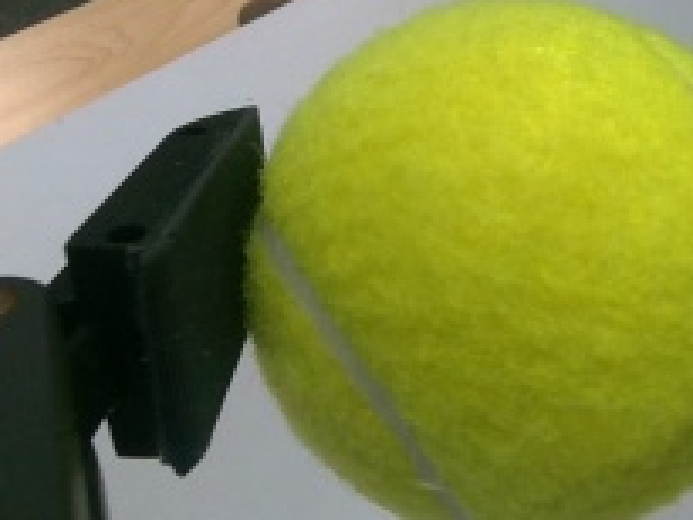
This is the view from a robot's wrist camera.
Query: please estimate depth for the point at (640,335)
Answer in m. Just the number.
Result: 0.074
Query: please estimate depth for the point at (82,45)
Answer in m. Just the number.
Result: 0.433
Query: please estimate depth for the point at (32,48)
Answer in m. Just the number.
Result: 0.430
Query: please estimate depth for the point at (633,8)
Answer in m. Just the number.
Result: 0.430
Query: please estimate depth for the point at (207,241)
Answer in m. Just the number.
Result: 0.091
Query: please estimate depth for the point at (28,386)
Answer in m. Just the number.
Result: 0.069
